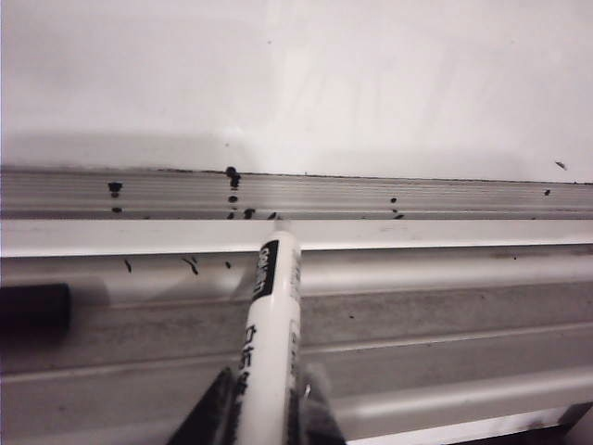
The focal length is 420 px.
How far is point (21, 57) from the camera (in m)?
0.11
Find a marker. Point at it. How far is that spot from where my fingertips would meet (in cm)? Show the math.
Where the fingertips would meet: pixel (262, 385), depth ~ 9.6 cm
Marker: pixel (264, 408), depth ~ 8.6 cm
Forward = object depth - fingertip depth = 8.6 - 9.6 = -1.0 cm
Right of the fingertips ~ 0.1 cm
Down from the fingertips ~ 0.1 cm
Distance = sqrt(forward**2 + right**2 + down**2) = sqrt((-1.0)**2 + 0.1**2 + 0.1**2) = 1.0 cm
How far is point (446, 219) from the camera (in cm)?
17.2
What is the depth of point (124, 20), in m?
0.11
